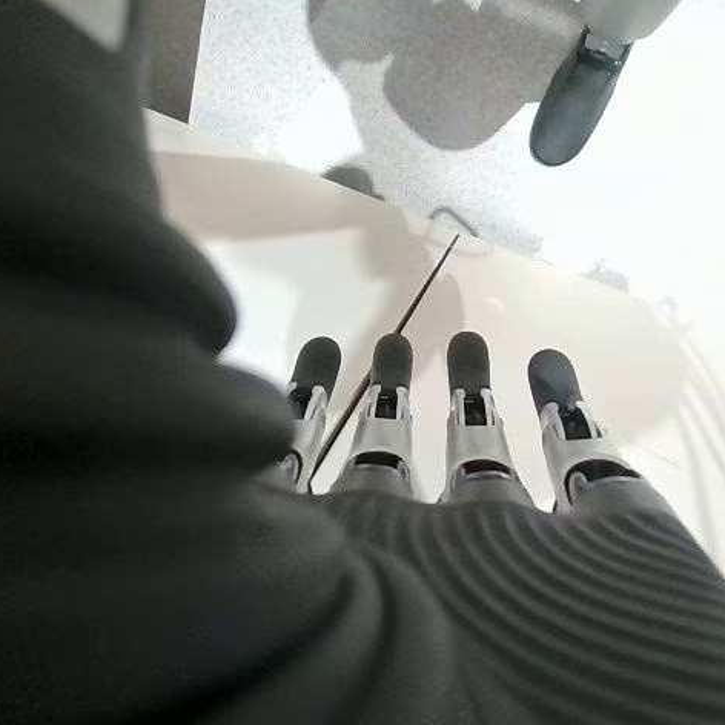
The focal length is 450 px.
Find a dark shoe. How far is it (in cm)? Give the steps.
Position in the image: (581, 86)
Edge pixels: (549, 87), (602, 112)
Apparent size = sqrt((602 - 549)^2 + (112 - 87)^2) = 59 px
Actual size: about 6.3 cm
Distance from the camera = focal length * actual size / apparent size = 450 * 6.3 / 59 = 48.1 cm
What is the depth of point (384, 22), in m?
0.495
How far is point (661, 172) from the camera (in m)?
0.522
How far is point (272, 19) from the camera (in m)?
0.513
